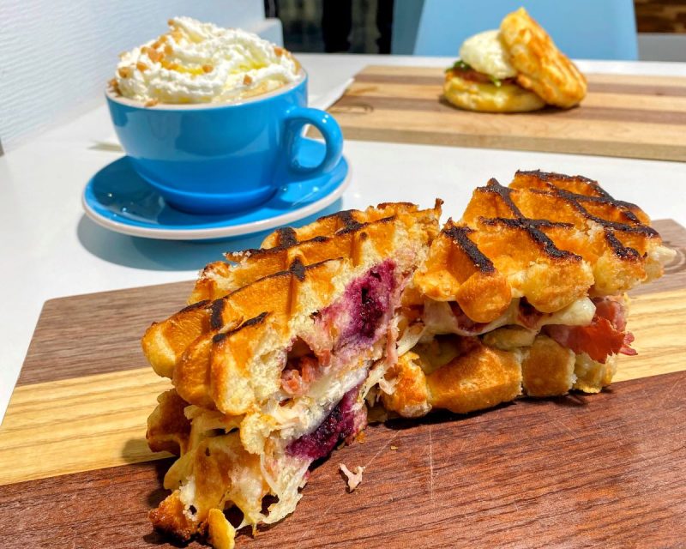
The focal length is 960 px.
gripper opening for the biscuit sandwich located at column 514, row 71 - 10.4 centimetres
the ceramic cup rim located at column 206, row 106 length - 11.0 centimetres
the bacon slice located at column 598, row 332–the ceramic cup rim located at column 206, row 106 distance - 23.6 centimetres
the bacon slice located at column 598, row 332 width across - 3.2 centimetres
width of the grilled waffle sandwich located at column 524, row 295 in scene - 9.7 centimetres
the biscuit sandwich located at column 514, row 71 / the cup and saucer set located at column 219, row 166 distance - 32.0 centimetres
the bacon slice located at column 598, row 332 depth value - 42.2 centimetres
